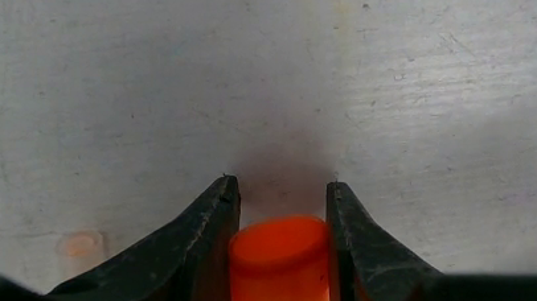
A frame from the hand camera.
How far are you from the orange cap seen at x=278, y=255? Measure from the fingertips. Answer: Looks like 20 mm.
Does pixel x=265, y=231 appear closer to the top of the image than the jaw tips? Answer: No.
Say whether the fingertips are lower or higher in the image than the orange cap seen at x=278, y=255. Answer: In the image, the fingertips appear higher than the orange cap seen at x=278, y=255.
